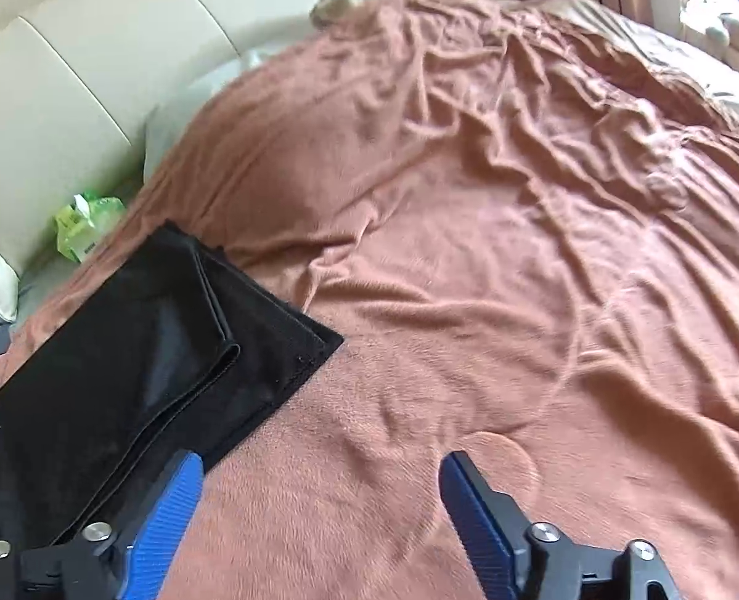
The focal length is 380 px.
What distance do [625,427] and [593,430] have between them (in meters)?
0.019

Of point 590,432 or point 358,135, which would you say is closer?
point 590,432

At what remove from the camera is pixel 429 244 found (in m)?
0.243

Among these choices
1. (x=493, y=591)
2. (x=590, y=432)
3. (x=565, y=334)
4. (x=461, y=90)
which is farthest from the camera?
(x=461, y=90)

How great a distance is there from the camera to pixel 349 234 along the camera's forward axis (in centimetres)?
25.4

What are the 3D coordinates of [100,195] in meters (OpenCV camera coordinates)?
(-0.371, -0.166, 0.433)

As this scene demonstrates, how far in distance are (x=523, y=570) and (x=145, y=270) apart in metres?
0.289

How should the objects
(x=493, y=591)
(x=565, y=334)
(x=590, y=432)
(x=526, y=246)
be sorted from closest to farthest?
(x=493, y=591), (x=590, y=432), (x=565, y=334), (x=526, y=246)

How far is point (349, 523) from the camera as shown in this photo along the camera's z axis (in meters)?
0.135

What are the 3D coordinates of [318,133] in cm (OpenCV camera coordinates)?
(-3.3, -12.2, 25.9)

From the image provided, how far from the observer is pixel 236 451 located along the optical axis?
6.33 inches

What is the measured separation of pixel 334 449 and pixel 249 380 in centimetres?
6.1

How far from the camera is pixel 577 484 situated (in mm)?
133

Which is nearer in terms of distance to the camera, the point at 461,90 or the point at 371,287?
the point at 371,287

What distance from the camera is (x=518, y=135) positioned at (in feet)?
0.996

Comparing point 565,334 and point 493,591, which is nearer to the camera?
point 493,591

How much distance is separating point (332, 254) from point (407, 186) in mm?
83

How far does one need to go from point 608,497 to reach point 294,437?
0.482 ft

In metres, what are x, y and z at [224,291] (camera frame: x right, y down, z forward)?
(-0.091, -0.007, 0.230)

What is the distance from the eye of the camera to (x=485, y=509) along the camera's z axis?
7.6 centimetres

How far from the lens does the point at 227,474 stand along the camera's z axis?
6.04 inches

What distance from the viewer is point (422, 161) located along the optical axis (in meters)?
0.280

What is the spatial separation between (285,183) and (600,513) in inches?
10.22
